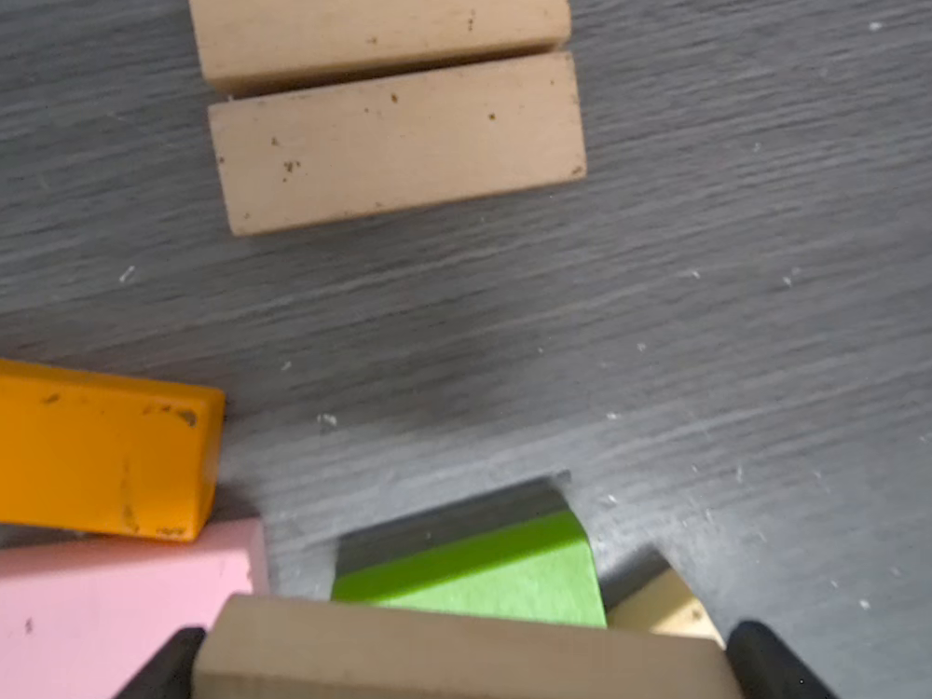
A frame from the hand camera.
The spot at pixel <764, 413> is 0.0 in above the table.
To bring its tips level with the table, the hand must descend 2.2 in.
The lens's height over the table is 5.7 in.
